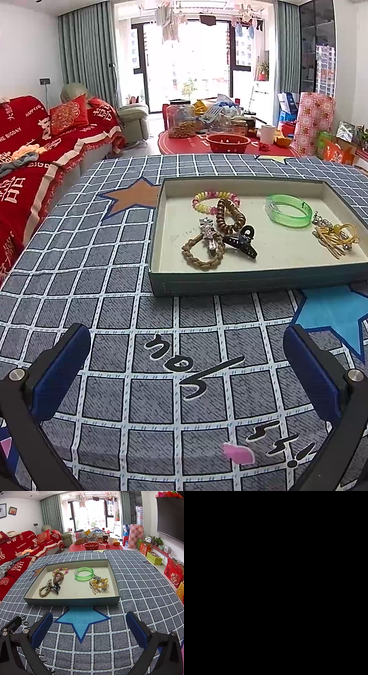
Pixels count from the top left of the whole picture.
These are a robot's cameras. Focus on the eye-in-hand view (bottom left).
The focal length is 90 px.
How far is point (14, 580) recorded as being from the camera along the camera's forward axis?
0.683m

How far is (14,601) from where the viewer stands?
245mm

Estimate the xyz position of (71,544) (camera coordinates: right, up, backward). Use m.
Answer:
(-0.630, 1.198, -2.444)

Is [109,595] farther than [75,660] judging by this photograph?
Yes

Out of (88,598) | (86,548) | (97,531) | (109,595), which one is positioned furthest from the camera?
(97,531)

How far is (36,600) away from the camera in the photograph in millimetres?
211

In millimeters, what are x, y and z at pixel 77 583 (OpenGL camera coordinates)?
(-50, -2, -294)

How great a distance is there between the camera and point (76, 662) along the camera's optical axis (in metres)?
0.114

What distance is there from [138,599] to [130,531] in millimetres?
2626

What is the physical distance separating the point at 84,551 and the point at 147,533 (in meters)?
2.593

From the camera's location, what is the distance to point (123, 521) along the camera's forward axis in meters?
2.571

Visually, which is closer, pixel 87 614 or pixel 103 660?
pixel 103 660

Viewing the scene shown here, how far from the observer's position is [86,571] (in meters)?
0.349

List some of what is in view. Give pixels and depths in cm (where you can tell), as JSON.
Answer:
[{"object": "bowl", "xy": [91, 545]}, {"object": "green bangle", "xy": [84, 574]}, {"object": "braided brown band", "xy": [44, 591]}, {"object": "pastel bead bracelet", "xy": [60, 569]}, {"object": "shallow grey-green box", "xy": [71, 602], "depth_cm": 21.0}, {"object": "brown coil tie", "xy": [58, 577]}]

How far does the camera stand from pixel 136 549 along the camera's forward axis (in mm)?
2264

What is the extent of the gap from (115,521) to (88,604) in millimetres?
4866

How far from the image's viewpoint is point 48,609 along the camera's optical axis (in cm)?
21.9

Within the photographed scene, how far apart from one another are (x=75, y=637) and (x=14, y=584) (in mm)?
439
